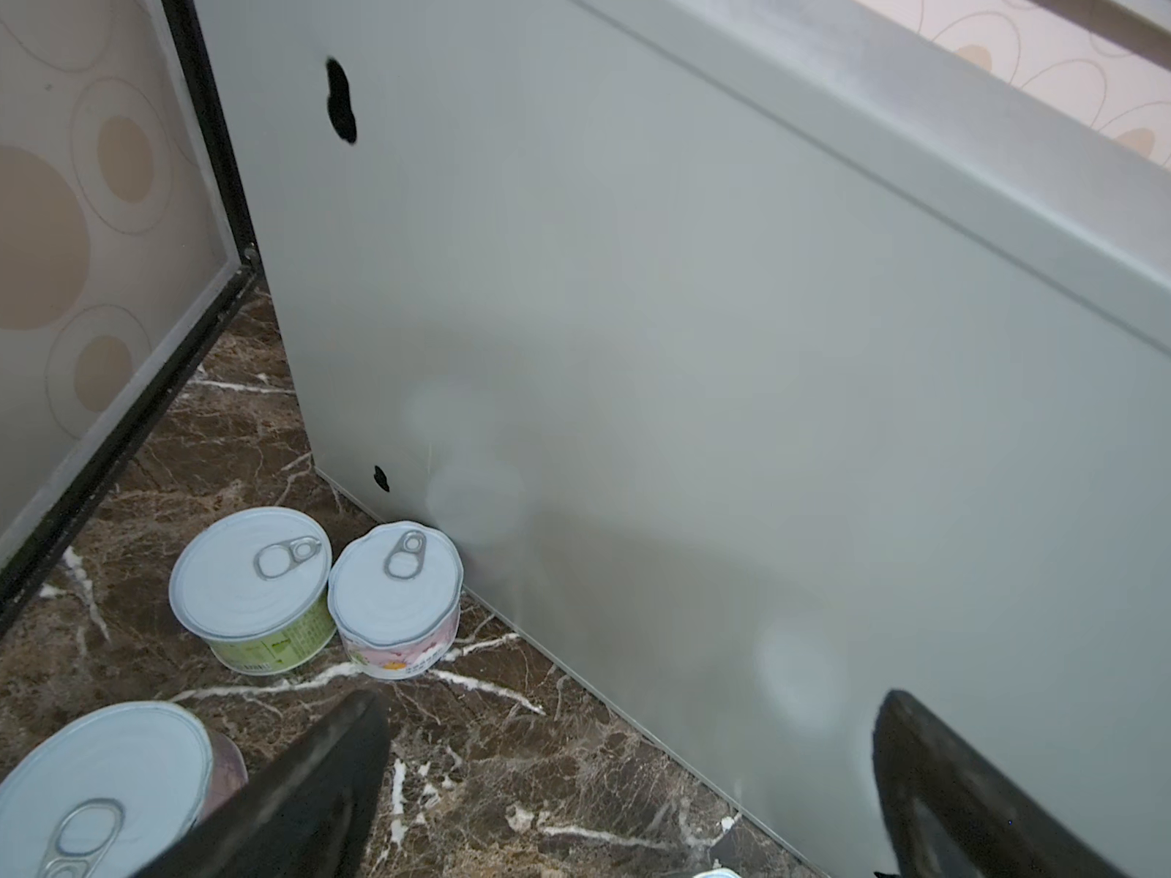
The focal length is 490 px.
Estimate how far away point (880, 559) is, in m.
0.160
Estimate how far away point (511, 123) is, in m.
0.141
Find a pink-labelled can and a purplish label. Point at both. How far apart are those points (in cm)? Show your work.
Pink-labelled can: at (396, 596), depth ≈ 29.5 cm
Purplish label: at (227, 772), depth ≈ 24.6 cm
Difference in the image plane ≈ 9.2 cm
Depth difference = 29.5 - 24.6 = 4.9 cm
Total distance = √(difference in the image plane² + depth difference²) = √(9.2² + 4.9²) = 10.4 cm
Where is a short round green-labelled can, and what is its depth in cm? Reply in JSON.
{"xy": [252, 588], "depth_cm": 27.5}
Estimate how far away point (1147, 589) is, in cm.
12.4
